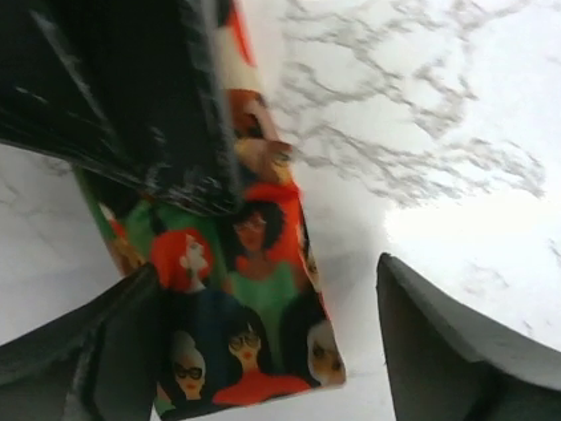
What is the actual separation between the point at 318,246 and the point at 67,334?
8.5 cm

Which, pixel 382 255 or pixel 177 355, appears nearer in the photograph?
pixel 177 355

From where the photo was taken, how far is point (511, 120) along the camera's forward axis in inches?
5.93

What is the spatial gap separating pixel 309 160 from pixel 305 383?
0.204 ft

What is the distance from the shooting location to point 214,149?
4.57 inches

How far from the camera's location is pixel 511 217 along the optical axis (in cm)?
15.8

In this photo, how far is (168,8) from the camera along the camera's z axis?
0.265ft

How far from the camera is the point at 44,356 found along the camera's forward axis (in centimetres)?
8.1

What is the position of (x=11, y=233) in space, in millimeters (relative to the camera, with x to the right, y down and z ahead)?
(-82, 7, 157)

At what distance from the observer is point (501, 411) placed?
6.5cm

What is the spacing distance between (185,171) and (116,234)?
0.104 ft

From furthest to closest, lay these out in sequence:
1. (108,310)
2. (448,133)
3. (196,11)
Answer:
(448,133) > (108,310) > (196,11)

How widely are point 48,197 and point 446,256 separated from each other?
122mm

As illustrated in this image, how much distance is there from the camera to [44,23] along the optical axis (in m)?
0.077

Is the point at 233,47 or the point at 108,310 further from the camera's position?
the point at 233,47

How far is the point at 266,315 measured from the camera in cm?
13.0

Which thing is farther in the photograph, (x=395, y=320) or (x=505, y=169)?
(x=505, y=169)

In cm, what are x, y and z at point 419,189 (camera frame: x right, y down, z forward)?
(4.1, -0.6, 15.6)

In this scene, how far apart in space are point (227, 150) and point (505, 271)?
0.326 ft

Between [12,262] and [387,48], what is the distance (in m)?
0.129

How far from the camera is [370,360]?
17.0 cm

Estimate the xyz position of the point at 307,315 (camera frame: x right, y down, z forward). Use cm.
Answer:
(0.7, 2.6, 13.1)

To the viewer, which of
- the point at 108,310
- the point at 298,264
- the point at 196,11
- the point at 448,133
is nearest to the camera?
the point at 196,11
